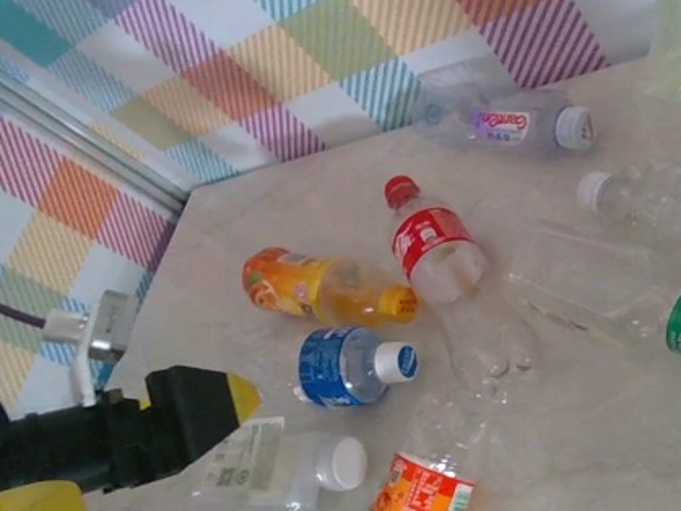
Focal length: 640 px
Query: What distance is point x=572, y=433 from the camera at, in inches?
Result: 15.6 inches
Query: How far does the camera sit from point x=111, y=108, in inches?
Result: 33.8 inches
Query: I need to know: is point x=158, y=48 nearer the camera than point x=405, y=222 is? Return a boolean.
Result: false
